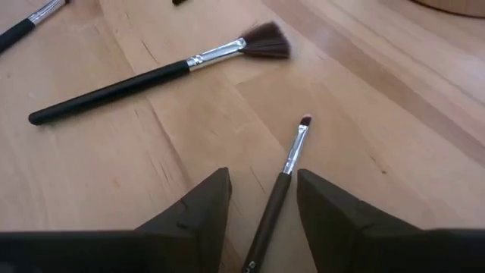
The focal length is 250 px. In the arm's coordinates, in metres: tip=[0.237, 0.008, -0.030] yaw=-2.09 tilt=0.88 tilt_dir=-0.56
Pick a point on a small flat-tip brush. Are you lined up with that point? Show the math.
Small flat-tip brush: pixel (282, 178)
Spot straight below the gripper: (264, 180)
Gap right in the picture ≈ 0.007 m
Gap up in the picture ≈ 0.000 m
Picture right, in the arm's axes = (cos(yaw), sin(yaw)) = (cos(-2.09), sin(-2.09)) = (-0.496, -0.868)
Picture up, in the arm's axes = (-sin(yaw), cos(yaw)) = (0.868, -0.496)
Move = gap right * picture right + gap up * picture up = 0.007 * (-0.496, -0.868) + 0.000 * (0.868, -0.496) = (-0.003, -0.006) m
Goal = tip + move = (0.237, 0.008) + (-0.003, -0.006) = (0.234, 0.002) m
Length of the move = sqrt((-0.003)^2 + (-0.006)^2) = 0.007 m
Lined up (within 0.02 m)? 0.007 < 0.02, so yes
